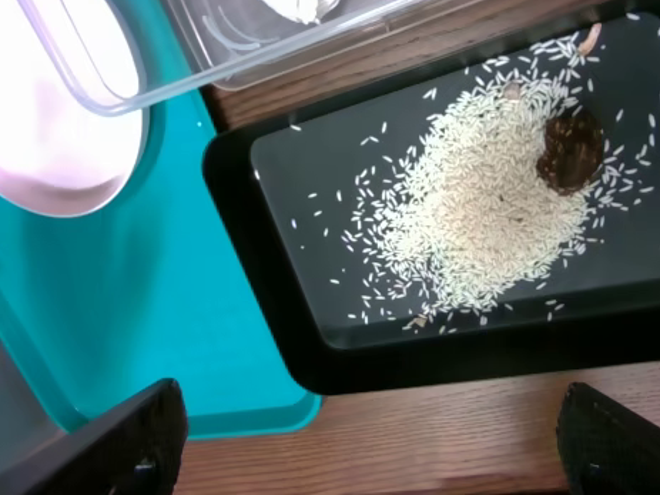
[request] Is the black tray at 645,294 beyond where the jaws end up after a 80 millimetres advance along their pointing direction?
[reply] yep
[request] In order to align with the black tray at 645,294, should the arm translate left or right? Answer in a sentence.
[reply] Relative to my fingers, the black tray at 645,294 is on my right.
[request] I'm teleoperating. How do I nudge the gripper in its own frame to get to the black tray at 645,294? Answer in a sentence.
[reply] In the end effector's own frame, reaching the black tray at 645,294 takes a move of 166 millimetres to the right, 77 millimetres down and 169 millimetres forward.
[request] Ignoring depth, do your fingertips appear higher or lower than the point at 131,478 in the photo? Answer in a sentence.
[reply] The fingertips are higher in the photo.
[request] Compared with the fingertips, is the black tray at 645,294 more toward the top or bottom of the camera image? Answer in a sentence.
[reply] The black tray at 645,294 is nearer the top of the camera image than the fingertips.
